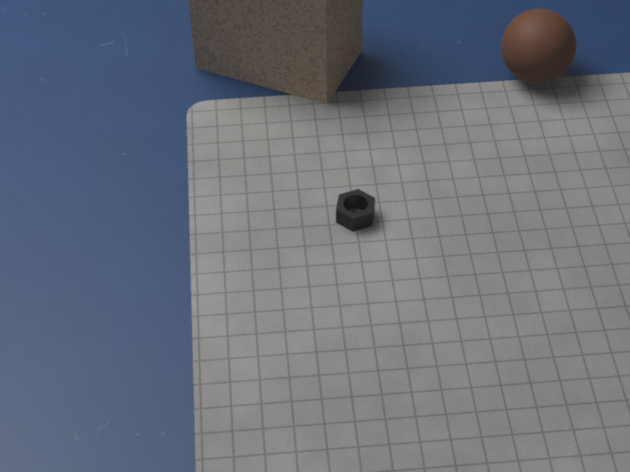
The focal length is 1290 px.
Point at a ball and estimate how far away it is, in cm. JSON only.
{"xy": [539, 46], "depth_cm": 72.2}
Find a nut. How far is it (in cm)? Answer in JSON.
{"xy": [355, 202], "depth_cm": 68.1}
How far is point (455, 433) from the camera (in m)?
0.584
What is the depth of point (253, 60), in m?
0.742
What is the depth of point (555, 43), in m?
0.722
